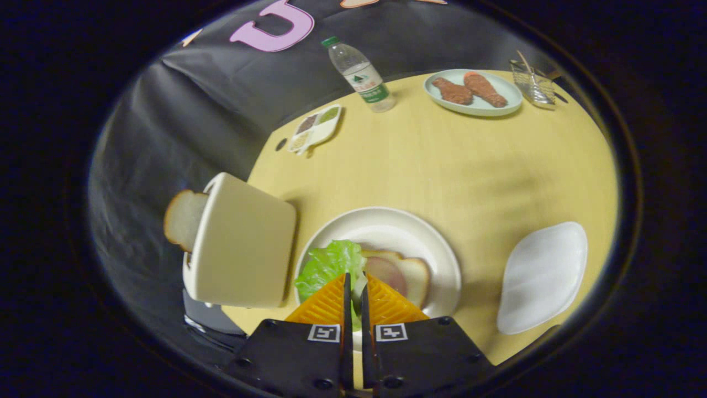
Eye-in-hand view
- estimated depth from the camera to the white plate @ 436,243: 18 centimetres
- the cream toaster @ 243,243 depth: 22 centimetres
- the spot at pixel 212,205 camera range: 18 centimetres
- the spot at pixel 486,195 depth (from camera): 19 centimetres
